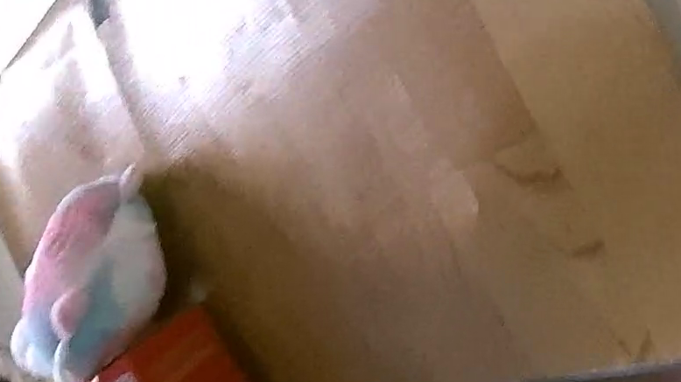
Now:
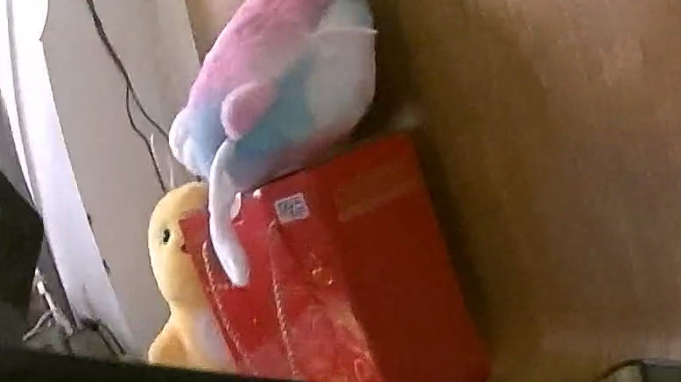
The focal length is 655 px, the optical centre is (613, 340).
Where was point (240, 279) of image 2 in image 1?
out of view
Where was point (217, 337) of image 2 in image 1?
out of view
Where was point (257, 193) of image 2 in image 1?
[94, 381]
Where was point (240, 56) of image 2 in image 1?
[54, 271]
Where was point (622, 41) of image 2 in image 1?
[336, 189]
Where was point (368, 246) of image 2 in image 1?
out of view
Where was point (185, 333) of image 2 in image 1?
out of view
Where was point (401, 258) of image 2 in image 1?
out of view
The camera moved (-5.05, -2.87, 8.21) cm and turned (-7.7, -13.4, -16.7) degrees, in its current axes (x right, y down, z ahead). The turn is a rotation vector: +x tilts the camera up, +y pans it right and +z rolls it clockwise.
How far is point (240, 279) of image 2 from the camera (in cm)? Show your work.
Same point in image 1: out of view, so can't triangulate
Depth by eye ≈ 35.6 cm
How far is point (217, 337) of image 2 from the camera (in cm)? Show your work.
Same point in image 1: out of view, so can't triangulate
Depth by eye ≈ 50.4 cm
